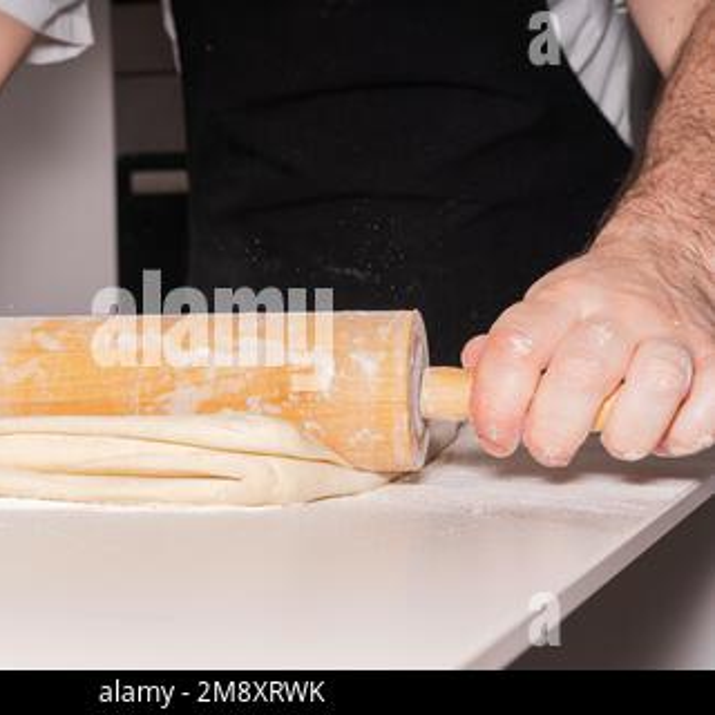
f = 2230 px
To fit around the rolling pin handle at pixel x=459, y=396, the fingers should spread 2.6 cm.
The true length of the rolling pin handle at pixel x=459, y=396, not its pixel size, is 10.0 cm.
